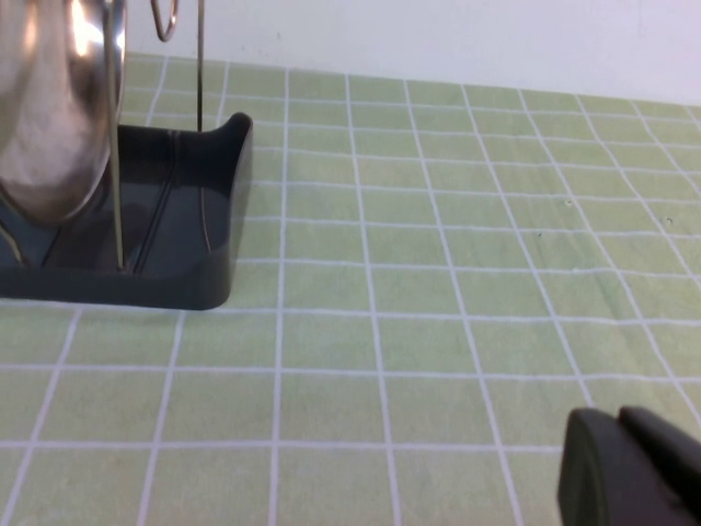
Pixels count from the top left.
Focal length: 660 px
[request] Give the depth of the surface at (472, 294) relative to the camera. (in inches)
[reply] 15.8
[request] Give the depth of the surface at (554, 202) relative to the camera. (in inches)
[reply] 19.5
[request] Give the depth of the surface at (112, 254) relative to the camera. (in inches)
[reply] 15.2
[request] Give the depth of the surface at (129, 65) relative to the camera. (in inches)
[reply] 22.3
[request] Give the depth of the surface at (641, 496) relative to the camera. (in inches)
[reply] 3.4
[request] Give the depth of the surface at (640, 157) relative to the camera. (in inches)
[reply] 22.2
